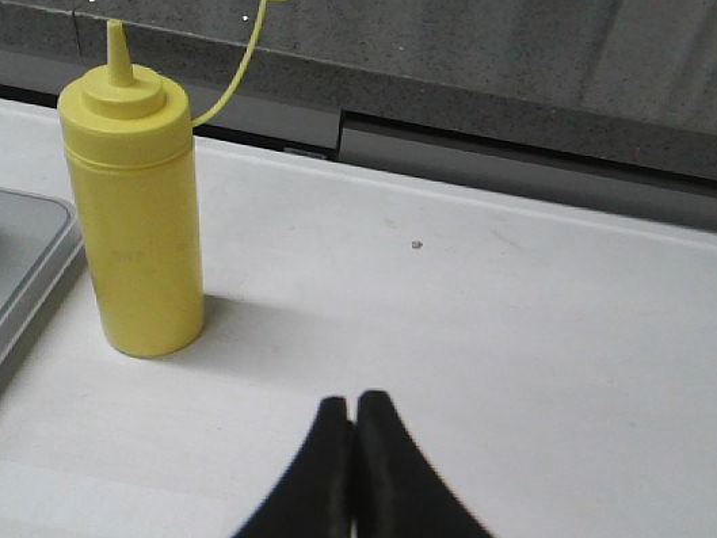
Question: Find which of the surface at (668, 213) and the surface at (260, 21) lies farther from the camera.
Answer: surface at (668, 213)

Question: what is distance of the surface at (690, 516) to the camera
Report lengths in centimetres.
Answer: 38.1

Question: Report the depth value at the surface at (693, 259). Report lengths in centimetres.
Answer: 55.2

